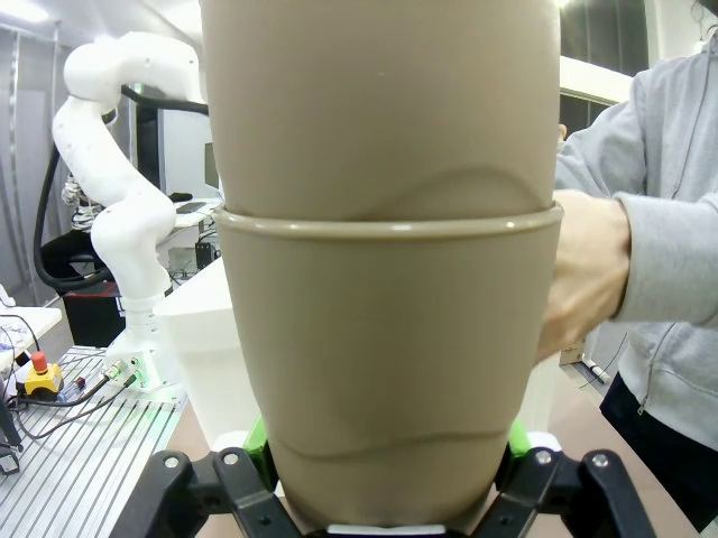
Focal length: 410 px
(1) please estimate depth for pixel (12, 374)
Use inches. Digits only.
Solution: 28.4
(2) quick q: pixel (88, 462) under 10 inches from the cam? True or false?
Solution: False
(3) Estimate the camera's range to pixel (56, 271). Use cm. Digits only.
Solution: 239.9
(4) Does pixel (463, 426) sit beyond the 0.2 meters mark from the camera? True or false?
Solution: False
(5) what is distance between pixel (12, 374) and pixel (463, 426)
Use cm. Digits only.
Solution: 110.3
